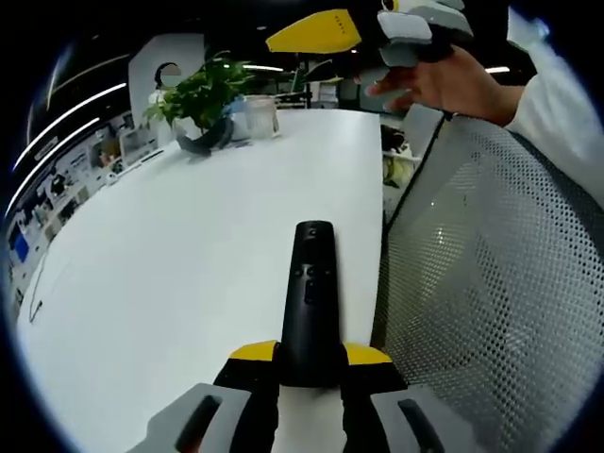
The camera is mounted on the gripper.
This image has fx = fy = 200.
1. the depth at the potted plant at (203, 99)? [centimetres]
Approximately 40.8 centimetres.
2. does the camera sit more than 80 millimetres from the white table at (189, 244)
Yes.
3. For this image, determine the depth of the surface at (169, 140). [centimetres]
Approximately 177.3 centimetres.
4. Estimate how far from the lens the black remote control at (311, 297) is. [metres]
Approximately 0.128 metres.
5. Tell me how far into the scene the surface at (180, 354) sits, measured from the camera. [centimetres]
Approximately 11.5 centimetres.
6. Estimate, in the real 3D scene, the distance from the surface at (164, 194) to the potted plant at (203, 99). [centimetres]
Approximately 33.8 centimetres.
